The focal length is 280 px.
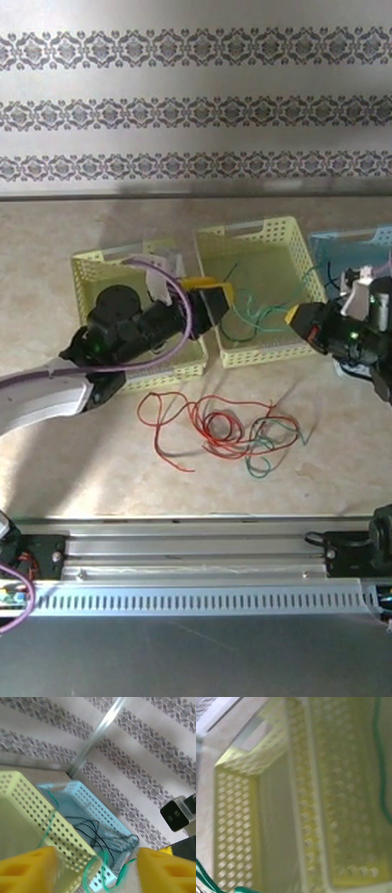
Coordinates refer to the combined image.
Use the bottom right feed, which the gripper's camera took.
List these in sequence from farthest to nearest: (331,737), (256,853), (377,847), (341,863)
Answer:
(256,853)
(331,737)
(377,847)
(341,863)

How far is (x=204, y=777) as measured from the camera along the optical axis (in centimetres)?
78.1

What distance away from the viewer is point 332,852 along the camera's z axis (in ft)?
0.824

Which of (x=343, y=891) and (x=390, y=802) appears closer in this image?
(x=343, y=891)

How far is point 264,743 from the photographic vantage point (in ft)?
1.508

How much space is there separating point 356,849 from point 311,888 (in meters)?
0.058

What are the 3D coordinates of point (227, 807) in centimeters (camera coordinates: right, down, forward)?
(-11.6, 2.2, 48.0)

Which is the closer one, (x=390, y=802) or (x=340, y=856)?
(x=340, y=856)

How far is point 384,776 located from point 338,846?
0.107 m

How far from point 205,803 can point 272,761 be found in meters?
0.313

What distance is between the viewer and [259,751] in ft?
1.573

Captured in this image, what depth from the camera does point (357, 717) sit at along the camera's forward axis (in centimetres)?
36.9

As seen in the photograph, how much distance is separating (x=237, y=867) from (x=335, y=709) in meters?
0.277

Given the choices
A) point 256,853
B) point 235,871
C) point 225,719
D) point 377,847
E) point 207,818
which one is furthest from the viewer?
point 225,719

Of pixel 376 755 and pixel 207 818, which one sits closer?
pixel 376 755

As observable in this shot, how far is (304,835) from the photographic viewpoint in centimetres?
28.6

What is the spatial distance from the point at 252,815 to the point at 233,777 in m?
0.078

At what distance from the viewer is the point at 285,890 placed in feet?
1.311

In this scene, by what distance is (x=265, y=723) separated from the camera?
1.388 ft

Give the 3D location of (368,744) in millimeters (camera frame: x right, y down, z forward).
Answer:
(88, -60, 346)

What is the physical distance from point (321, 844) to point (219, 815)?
25.9 centimetres

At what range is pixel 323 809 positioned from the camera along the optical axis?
26.8 centimetres

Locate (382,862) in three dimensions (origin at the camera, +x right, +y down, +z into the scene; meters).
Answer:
(0.091, 0.070, 0.288)
